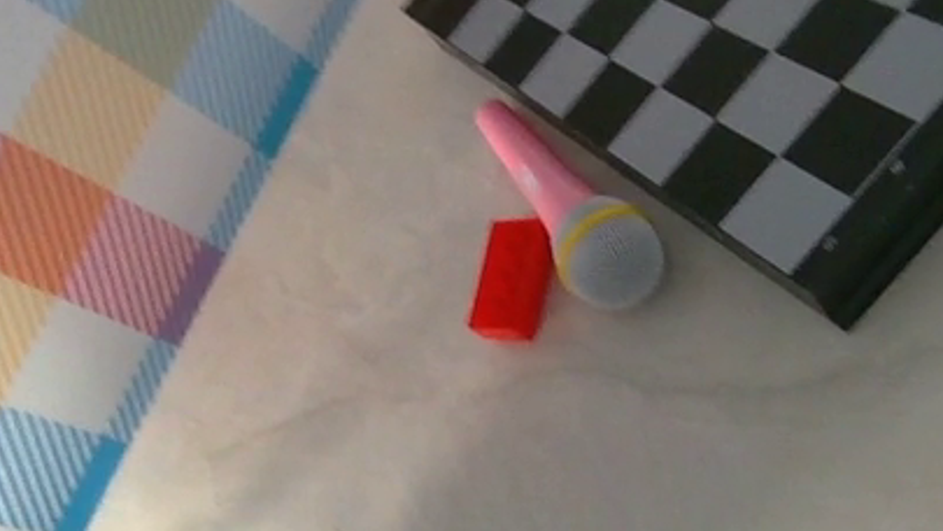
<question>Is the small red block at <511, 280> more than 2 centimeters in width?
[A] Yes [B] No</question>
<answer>A</answer>
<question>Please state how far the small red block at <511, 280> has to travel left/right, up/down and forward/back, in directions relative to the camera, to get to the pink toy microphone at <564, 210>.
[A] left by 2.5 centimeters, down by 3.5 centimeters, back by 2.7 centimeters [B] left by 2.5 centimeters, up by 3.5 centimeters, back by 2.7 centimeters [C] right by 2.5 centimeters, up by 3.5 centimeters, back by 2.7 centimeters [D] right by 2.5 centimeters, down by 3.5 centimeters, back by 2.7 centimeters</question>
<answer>C</answer>
